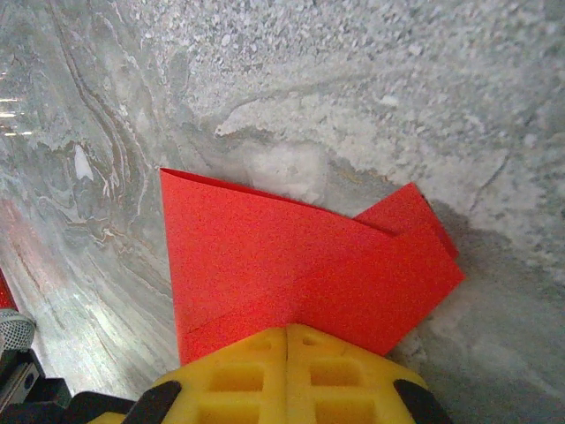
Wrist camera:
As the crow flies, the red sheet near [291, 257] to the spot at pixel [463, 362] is 42mm.
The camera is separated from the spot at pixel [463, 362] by 66mm.
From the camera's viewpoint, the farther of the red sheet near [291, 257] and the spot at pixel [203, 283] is the spot at pixel [203, 283].
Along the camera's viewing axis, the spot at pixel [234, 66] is 89mm out.
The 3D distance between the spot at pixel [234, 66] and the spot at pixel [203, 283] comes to 67mm.
